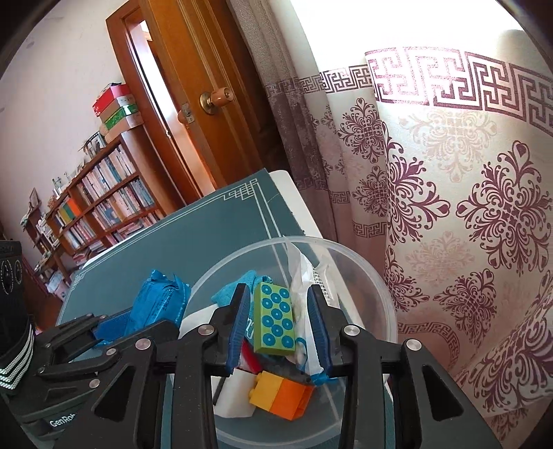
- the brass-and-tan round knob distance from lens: 17.7 inches
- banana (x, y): no banana in view
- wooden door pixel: (194,114)
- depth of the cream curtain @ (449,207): 5.8 inches
